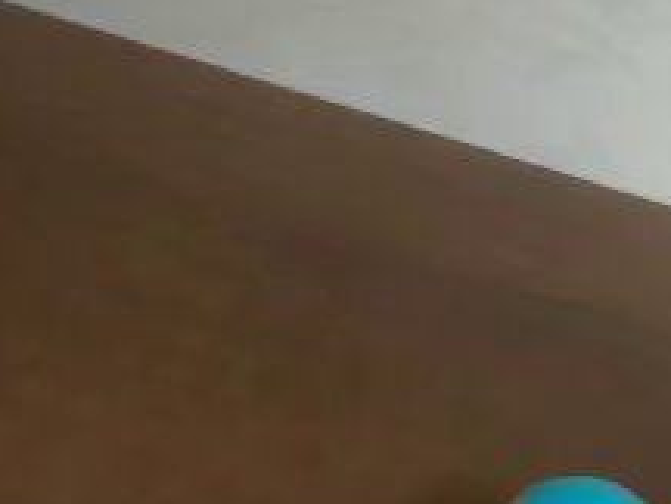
The spot at (551, 157) is at a depth of 61.6 centimeters.
The spot at (445, 178) is at a depth of 58.3 centimeters.
The range from the camera to the spot at (1, 449) is 34.9 centimeters.
Taking depth into account, the spot at (327, 328) and the spot at (287, 496) are 10.1 centimeters apart.
In this photo, of the spot at (287, 496) and the spot at (85, 157), the more distant one is the spot at (85, 157).
